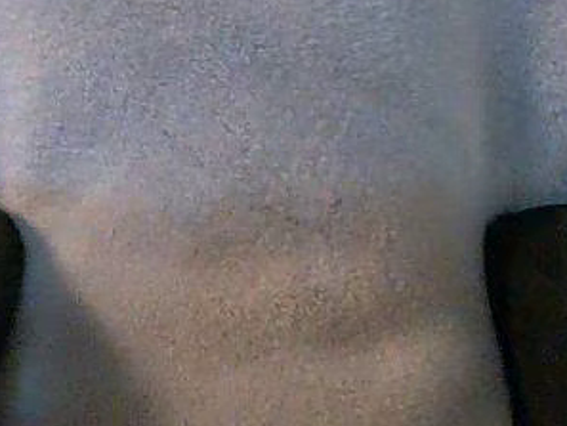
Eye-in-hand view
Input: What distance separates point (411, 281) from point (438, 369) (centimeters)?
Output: 1.0
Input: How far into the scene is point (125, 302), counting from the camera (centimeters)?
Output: 8.9
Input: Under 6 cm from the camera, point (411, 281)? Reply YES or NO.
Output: NO.
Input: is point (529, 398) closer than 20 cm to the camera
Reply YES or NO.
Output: YES.
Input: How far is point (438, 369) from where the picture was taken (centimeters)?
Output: 8.6
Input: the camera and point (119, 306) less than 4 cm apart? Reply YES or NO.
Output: NO.
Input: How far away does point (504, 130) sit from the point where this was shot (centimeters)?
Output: 9.2
